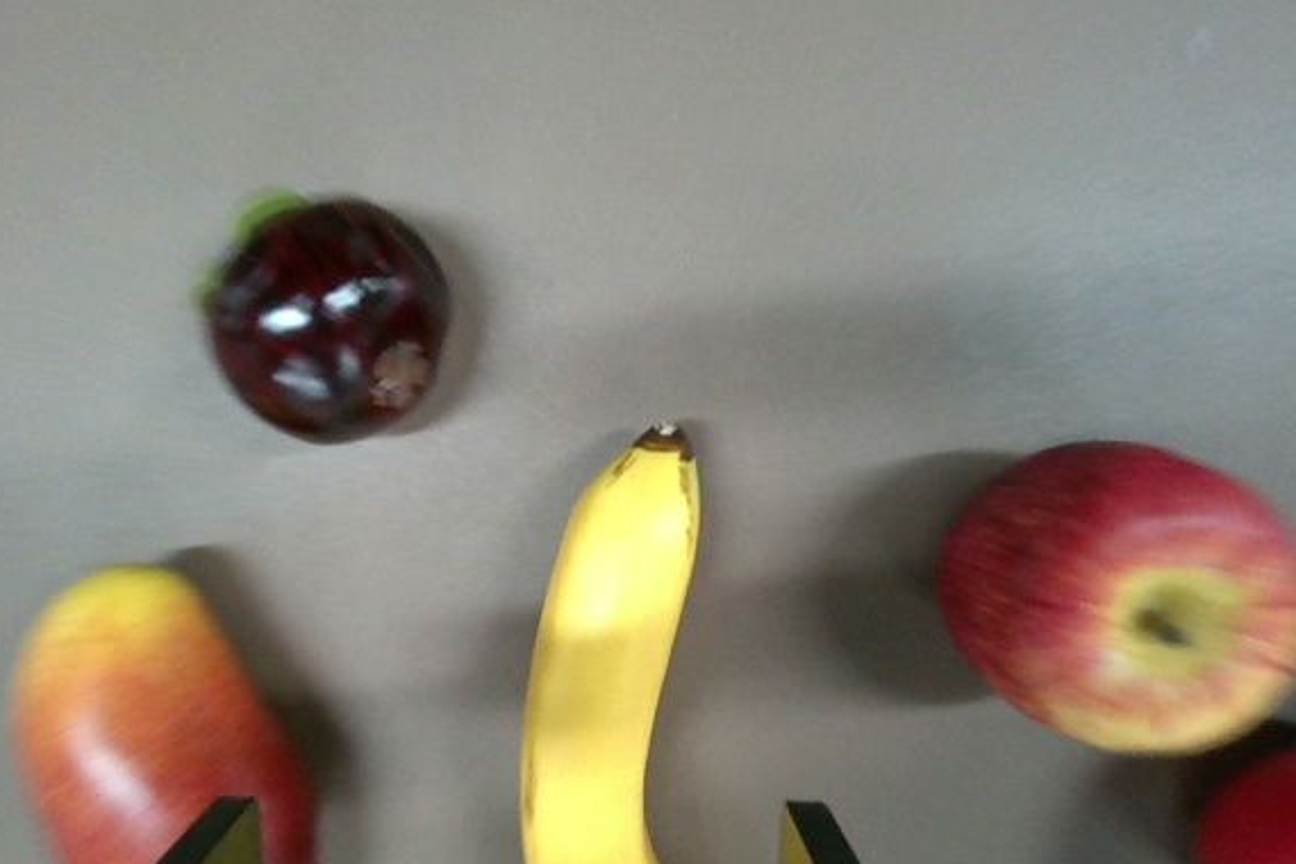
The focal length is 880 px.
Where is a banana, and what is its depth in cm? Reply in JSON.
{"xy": [603, 733], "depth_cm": 22.8}
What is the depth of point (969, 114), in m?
0.235
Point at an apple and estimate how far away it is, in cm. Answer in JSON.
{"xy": [1124, 596], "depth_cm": 18.9}
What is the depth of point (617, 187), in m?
0.243
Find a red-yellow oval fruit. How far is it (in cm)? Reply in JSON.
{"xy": [151, 744], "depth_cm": 22.1}
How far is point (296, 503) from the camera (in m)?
0.261
